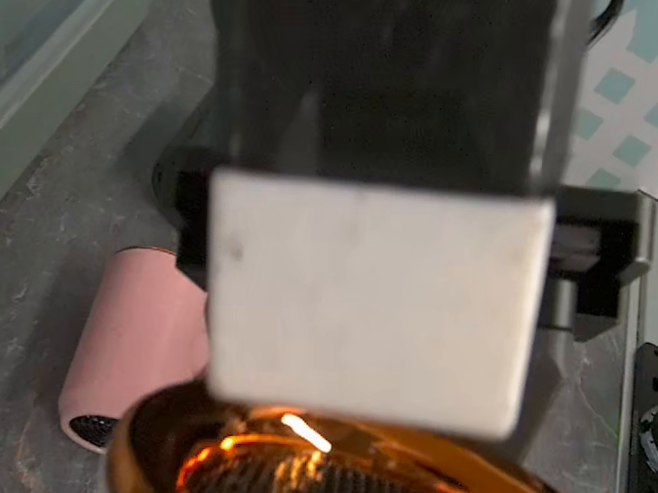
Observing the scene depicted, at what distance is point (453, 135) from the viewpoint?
0.177 feet

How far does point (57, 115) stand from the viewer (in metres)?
0.523

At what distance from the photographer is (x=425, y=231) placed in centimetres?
5.5

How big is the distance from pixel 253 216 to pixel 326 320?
0.010 metres

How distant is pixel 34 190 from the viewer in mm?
504

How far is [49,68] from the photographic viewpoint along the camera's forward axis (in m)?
0.430

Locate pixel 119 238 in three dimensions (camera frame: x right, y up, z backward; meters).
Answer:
(-0.161, 0.003, -0.504)

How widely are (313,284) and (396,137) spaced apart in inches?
0.52

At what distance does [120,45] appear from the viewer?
2.007 feet

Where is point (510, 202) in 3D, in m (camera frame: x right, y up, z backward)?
(0.015, 0.003, -0.054)

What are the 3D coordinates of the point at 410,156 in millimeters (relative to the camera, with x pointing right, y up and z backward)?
(7, 6, -55)

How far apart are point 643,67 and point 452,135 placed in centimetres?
71.7

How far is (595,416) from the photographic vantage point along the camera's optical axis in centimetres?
55.4

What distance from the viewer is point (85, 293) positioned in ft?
1.526

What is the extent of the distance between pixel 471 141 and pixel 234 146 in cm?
1.9

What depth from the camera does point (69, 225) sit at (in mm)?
495
